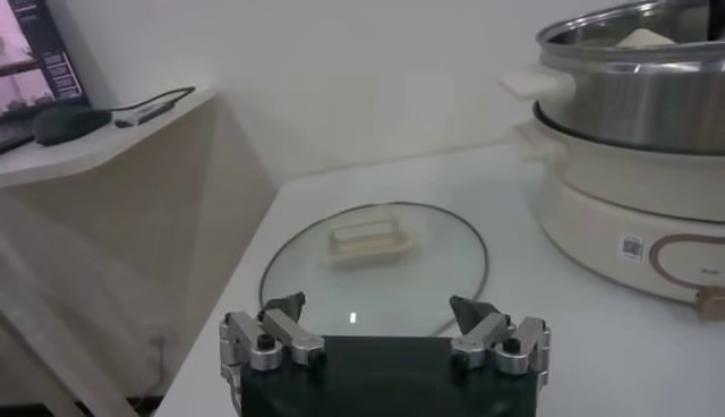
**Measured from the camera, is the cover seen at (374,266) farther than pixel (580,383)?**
Yes

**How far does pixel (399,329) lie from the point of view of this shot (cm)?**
The depth is 37.4 cm.

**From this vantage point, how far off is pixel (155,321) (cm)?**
Roughly 101.4 cm from the viewpoint.

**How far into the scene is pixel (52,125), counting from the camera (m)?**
Somewhere near 0.490 m.

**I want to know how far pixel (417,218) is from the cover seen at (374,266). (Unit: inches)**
4.4 in or so.

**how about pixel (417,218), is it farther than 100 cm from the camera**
No

